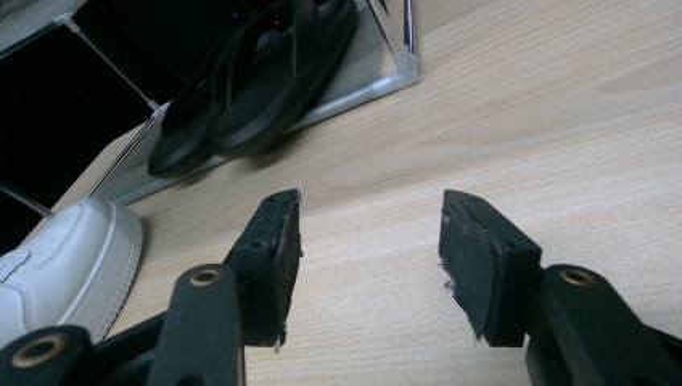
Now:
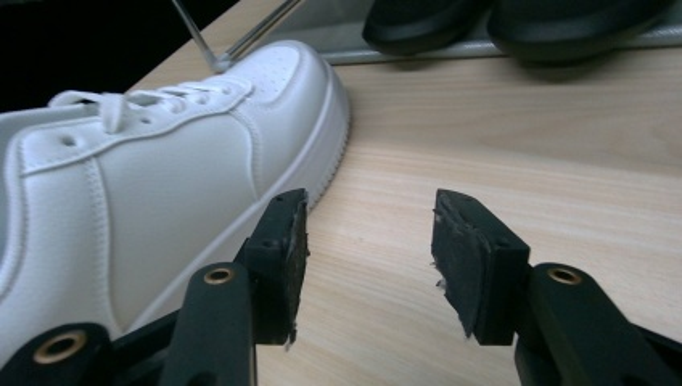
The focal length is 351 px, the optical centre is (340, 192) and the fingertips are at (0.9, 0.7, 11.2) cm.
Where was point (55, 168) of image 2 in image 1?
out of view
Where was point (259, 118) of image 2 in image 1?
[32, 278]
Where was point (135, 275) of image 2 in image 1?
out of view
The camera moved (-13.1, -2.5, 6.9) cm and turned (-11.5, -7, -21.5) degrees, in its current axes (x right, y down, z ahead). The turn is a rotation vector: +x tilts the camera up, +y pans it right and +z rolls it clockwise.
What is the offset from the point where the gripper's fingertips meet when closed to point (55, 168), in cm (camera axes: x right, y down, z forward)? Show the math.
Same point in image 1: out of view, so can't triangulate
Estimated depth: about 12.2 cm
Right of the camera = (x - centre x) * depth / focal length = (55 - 340) * 12.2 / 351 = -9.9 cm
Down from the camera = (y - centre y) * depth / focal length = (168 - 192) * 12.2 / 351 = -0.8 cm
Offset = (right, down, depth) - fingertips = (-9.9, -0.8, 12.2) - (0.9, 0.7, 11.2) = (-10.8, -1.5, 1.0) cm
Between the fingers? no
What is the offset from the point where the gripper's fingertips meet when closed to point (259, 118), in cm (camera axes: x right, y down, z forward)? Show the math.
Same point in image 1: (32, 278)
Lens distortion: small
With the camera's turn undone = (32, 278) rotated by (11.5, 7, 21.5) degrees = (103, 103)
Shift in x = 103 - 259 = -156 px
Pixels from centre = 103 - 340 = -237 px
Depth = (focal length * move right - pixels from centre * move ahead) / shift = (351 * (-13.1) - (-237) * 6.9) / (-156) = (-4598.1 - (-1635.3)) / (-156) = -2962.8 / (-156) = 19.0 cm
Right of the camera = (x - centre x) * depth / focal length = (259 - 340) * 19.0 / 351 = -4.4 cm
Down from the camera = (y - centre y) * depth / focal length = (118 - 192) * 19.0 / 351 = -4.0 cm
Offset = (right, down, depth) - fingertips = (-4.4, -4.0, 19.0) - (0.9, 0.7, 11.2) = (-5.3, -4.7, 7.8) cm
Between the fingers? no
